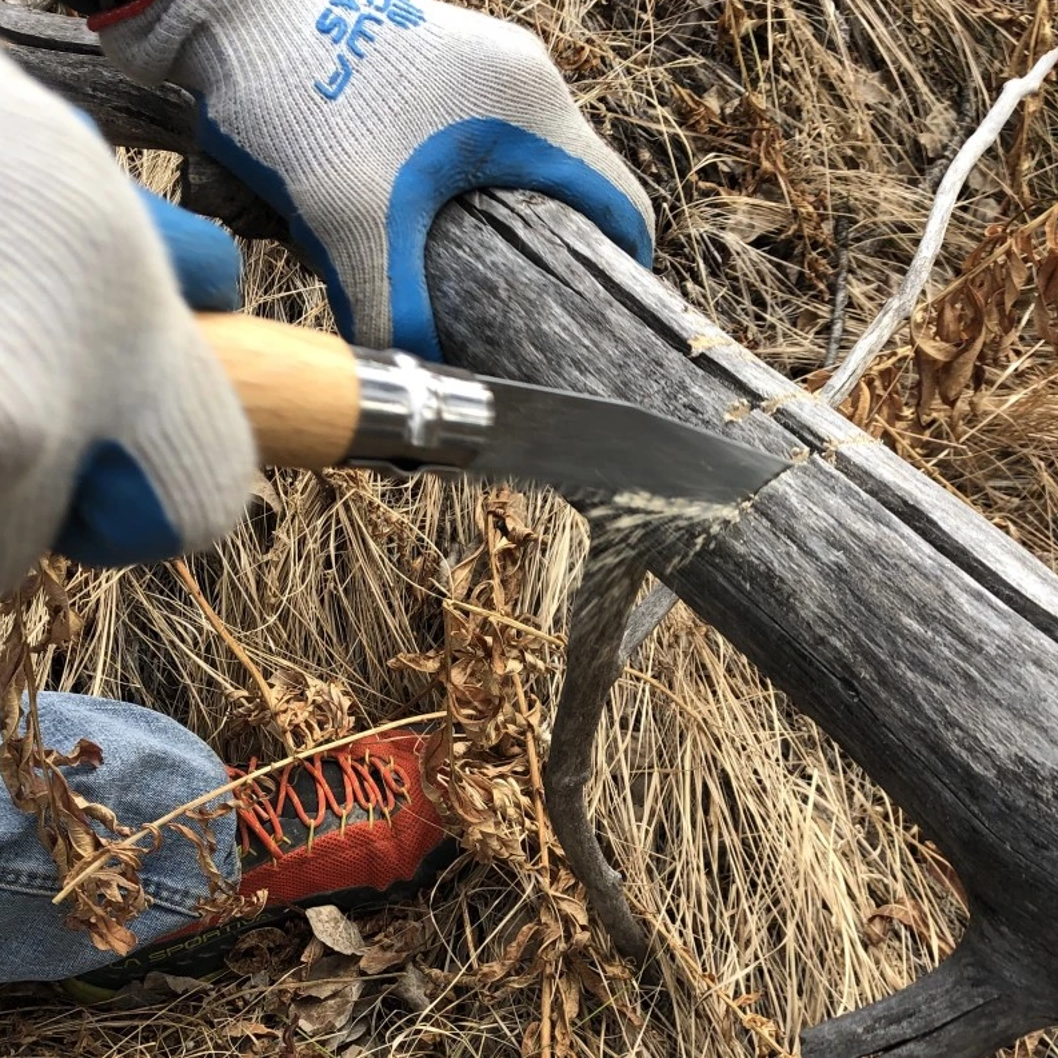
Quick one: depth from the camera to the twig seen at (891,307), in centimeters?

68.0 centimeters

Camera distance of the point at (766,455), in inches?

19.3 inches

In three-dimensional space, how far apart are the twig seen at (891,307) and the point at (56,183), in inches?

16.3 inches

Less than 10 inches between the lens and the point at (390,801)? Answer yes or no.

no

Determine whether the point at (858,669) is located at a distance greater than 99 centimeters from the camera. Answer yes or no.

no

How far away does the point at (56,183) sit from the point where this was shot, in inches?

14.4 inches

